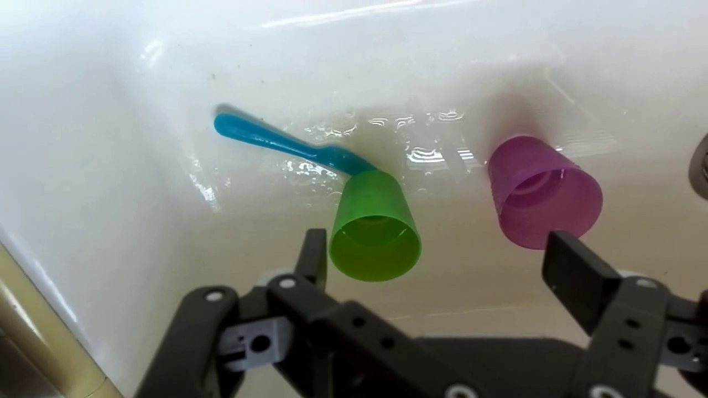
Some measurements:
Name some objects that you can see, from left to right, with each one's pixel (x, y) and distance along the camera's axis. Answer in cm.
- blue plastic spoon: [244, 129], 36.1 cm
- green plastic cup: [375, 237], 38.1 cm
- purple plastic cup: [537, 191], 37.3 cm

